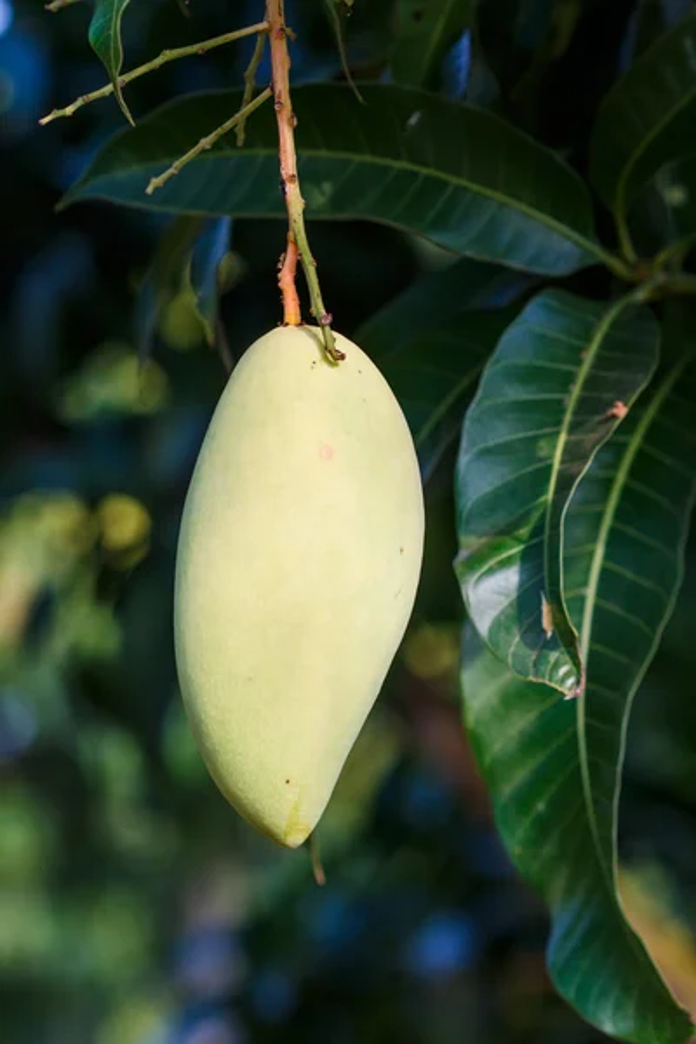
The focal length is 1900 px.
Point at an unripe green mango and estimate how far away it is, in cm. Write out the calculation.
Pixel: (296, 575)
Opposite edges: (268, 836), (317, 331)
Size in pixels = √((317 − 268)² + (836 − 331)²) = 507 px
Real size ≈ 13.4 cm
Depth = focal length × real size / size in pixels = 1900 × 13.4 / 507 = 50.2 cm
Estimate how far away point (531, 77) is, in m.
0.755
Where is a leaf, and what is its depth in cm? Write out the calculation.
Pixel: (366, 173)
Opposite edges: (110, 141), (585, 199)
Size in pixels = √((585 − 110)² + (199 − 141)²) = 479 px
Real size ≈ 16.7 cm
Depth = focal length × real size / size in pixels = 1900 × 16.7 / 479 = 66.2 cm
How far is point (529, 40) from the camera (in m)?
0.747
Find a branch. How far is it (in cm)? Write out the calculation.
Pixel: (153, 65)
Opposite edges: (39, 120), (267, 23)
Size in pixels = √((267 − 39)² + (120 − 23)²) = 248 px
Real size ≈ 6.7 cm
Depth = focal length × real size / size in pixels = 1900 × 6.7 / 248 = 51.3 cm
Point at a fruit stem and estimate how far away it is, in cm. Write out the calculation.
Pixel: (289, 284)
Opposite edges: (289, 232), (291, 324)
Size in pixels = √((291 − 289)² + (324 − 232)²) = 92 px
Real size ≈ 2.6 cm
Depth = focal length × real size / size in pixels = 1900 × 2.6 / 92 = 53.7 cm
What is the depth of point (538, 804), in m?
0.627
